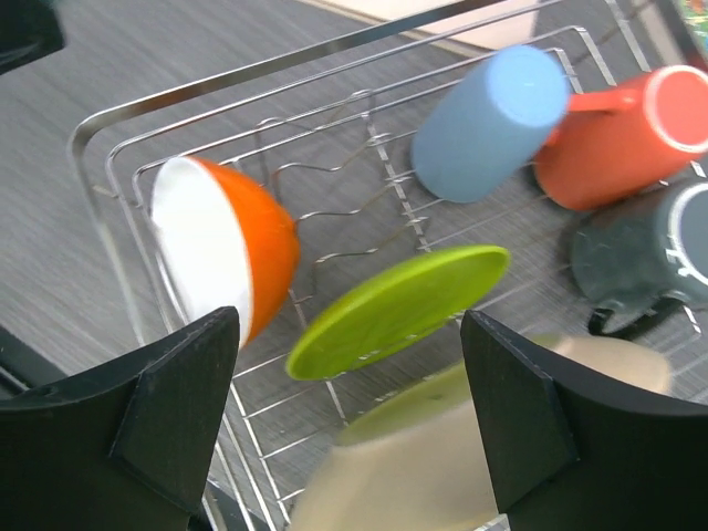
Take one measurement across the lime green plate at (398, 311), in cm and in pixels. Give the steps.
Real span ≈ 13.5 cm
Edges: (287, 368), (506, 249)
Span in the image = √((506 − 287)² + (368 − 249)²) = 249 px
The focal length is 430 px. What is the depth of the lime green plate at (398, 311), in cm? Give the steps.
Distance = focal length × real span / span in the image = 430 × 13.5 / 249 = 23.3 cm
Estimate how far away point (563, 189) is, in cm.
33.8
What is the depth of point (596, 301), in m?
0.337
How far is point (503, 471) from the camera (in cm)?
10.5
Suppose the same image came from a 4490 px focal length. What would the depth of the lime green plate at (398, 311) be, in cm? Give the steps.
Distance = focal length × real span / span in the image = 4490 × 13.5 / 249 = 243.4 cm
